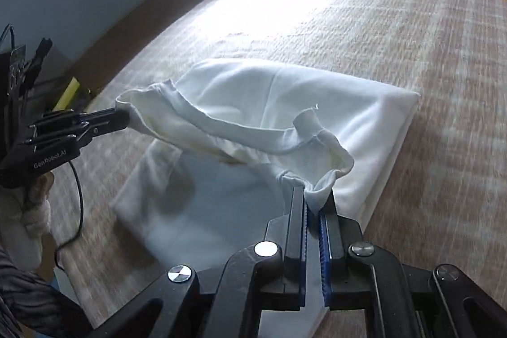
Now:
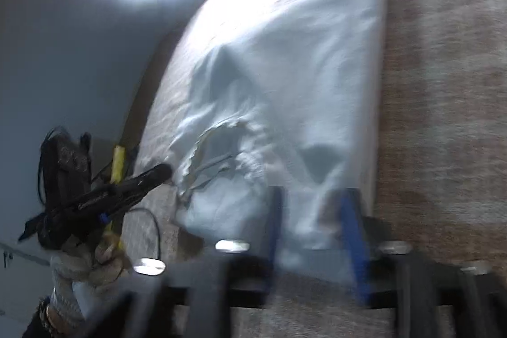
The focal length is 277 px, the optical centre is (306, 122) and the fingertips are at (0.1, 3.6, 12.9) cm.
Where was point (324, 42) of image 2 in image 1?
[342, 138]
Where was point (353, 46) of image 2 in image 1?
[367, 161]
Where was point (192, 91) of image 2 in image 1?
[181, 83]
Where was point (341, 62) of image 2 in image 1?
[352, 167]
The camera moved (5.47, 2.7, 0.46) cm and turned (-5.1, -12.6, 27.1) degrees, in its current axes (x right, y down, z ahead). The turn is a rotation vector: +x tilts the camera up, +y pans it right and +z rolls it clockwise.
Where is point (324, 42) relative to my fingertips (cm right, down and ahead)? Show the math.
In image 1: (342, 138)
Lens distortion: small
Corrected for the turn = (342, 138) rotated by (5.1, 12.6, -27.1) degrees = (402, 80)
Parallax in x = 402 - 324 = 78 px
Pixels from centre = 402 - 306 = 96 px
Depth = (focal length * move right - pixels from centre * move ahead) / parallax = (277 * 5.47 - 96 * 0.46) / 78 = (1515.19 - 44.16) / 78 = 1471.03 / 78 = 18.9 cm
Right of the camera ≈ 1.2 cm
Down from the camera ≈ -5.7 cm
Offset = (right, down, depth) - fingertips = (1.2, -5.7, 18.9) - (0.1, 3.6, 12.9) = (1.1, -9.3, 6.0) cm
Would the fingertips close on that exact spot? no
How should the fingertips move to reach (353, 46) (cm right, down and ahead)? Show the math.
In image 1: (367, 161)
Lens distortion: small
Corrected for the turn = (367, 161) rotated by (5.1, 12.6, -27.1) degrees = (439, 90)
Parallax in x = 439 - 353 = 86 px
Pixels from centre = 439 - 306 = 133 px
Depth = (focal length * move right - pixels from centre * move ahead) / parallax = (277 * 5.47 - 133 * 0.46) / 86 = (1515.19 - 61.18) / 86 = 1454.01 / 86 = 16.9 cm
Right of the camera ≈ 3.0 cm
Down from the camera ≈ -4.8 cm
Offset = (right, down, depth) - fingertips = (3.0, -4.8, 16.9) - (0.1, 3.6, 12.9) = (2.9, -8.4, 4.0) cm
Would the fingertips close on that exact spot? no
